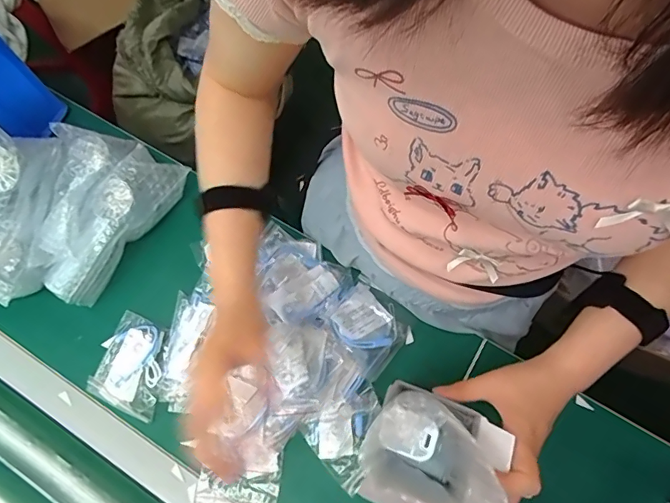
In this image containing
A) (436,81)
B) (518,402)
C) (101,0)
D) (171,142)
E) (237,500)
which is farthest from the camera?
(101,0)

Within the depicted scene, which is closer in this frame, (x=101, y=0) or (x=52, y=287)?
(x=52, y=287)

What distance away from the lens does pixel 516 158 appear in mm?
242

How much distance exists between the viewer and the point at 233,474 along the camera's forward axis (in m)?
0.505

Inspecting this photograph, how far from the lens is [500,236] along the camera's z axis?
1.019 ft

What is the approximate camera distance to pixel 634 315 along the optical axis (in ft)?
1.194

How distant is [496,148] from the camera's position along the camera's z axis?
24.3 centimetres

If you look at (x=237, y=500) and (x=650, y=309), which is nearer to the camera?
(x=650, y=309)

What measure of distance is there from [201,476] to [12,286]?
301 millimetres

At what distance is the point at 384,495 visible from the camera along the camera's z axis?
28.5 cm

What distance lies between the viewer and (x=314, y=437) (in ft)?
1.658

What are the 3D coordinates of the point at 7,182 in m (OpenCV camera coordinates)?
(-0.359, -0.076, 0.502)

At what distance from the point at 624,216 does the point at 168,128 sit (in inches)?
37.43

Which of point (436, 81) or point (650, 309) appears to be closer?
point (436, 81)

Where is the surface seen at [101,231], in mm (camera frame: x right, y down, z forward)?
(-270, -23, 529)

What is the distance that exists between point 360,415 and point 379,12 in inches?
16.70

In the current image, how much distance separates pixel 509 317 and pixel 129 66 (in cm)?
96.3

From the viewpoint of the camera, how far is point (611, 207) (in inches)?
9.34

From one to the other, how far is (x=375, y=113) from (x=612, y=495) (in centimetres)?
52.0

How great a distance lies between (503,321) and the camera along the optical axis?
508 millimetres

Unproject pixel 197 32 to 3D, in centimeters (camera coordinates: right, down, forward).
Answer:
(-31.8, -50.7, 106.0)

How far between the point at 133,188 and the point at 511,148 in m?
0.456

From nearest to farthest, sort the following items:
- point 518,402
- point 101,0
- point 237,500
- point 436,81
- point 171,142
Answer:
point 436,81
point 518,402
point 237,500
point 171,142
point 101,0
